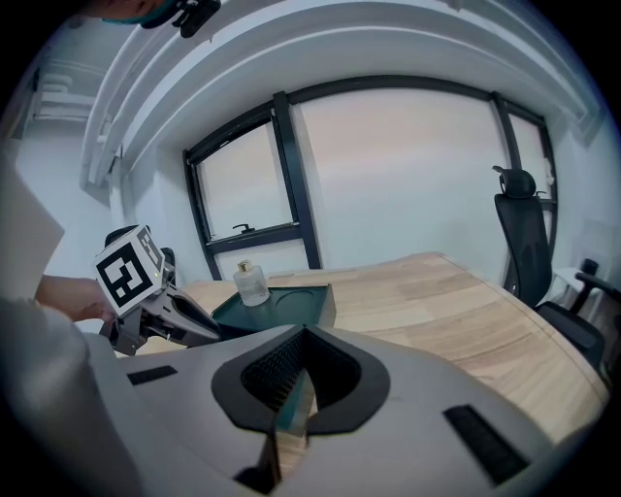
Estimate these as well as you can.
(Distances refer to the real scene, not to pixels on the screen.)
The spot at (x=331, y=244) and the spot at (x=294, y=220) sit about 27.0 cm from each other.
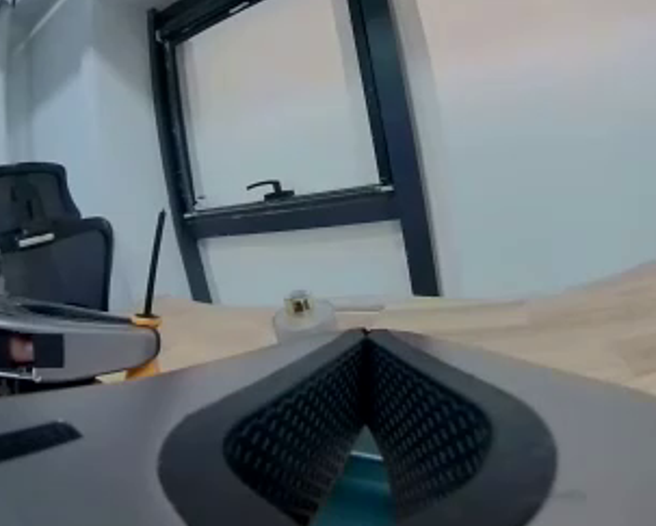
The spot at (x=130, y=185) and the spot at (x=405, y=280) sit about 94.8 cm from each other.
